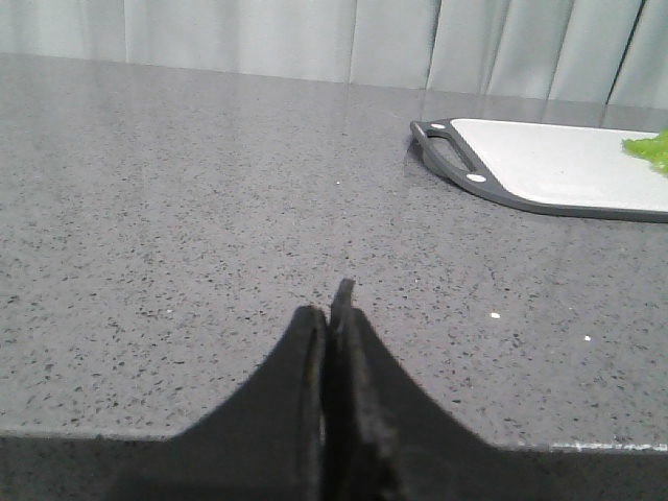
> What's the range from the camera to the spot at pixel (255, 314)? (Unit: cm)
Its depth is about 24.2 cm.
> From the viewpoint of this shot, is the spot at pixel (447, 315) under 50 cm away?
Yes
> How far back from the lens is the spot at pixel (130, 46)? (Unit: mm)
It's roughly 719 mm from the lens.
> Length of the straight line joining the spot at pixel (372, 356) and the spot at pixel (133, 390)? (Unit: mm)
Looks like 133 mm.
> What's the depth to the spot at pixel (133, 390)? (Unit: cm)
That's 19.4 cm.
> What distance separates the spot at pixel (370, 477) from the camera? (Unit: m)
About 0.067 m.
